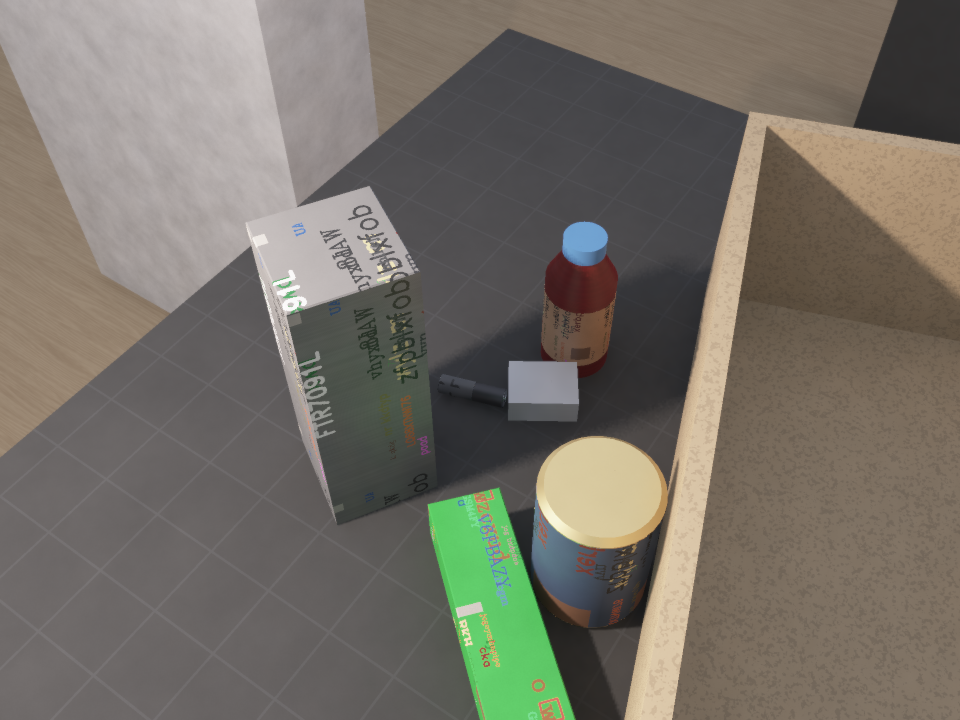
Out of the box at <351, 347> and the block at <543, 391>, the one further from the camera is the block.
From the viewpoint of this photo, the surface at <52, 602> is 619 mm away.
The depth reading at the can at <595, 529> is 525 mm.
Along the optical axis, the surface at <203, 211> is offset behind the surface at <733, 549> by 976 mm.
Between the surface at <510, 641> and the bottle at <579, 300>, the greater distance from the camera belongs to the bottle at <579, 300>.
